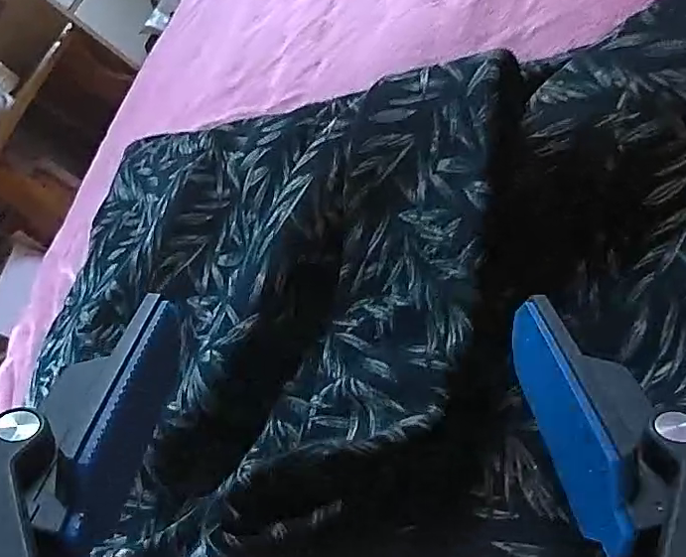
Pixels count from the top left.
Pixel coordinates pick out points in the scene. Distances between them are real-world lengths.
The segment joining the spot at pixel column 651, row 423 and the spot at pixel column 627, row 156 has a length of 8 cm.
Along the camera's viewing axis, the spot at pixel column 649, row 457 is 8 cm out.
The camera sees the spot at pixel column 455, row 190 at a depth of 15 cm.
By my estimate, the spot at pixel column 413, row 475 is 14 cm from the camera.
The depth of the spot at pixel column 651, row 423 is 8 cm.
The spot at pixel column 455, row 190 lies at a distance from the spot at pixel column 413, row 475 of about 7 cm.
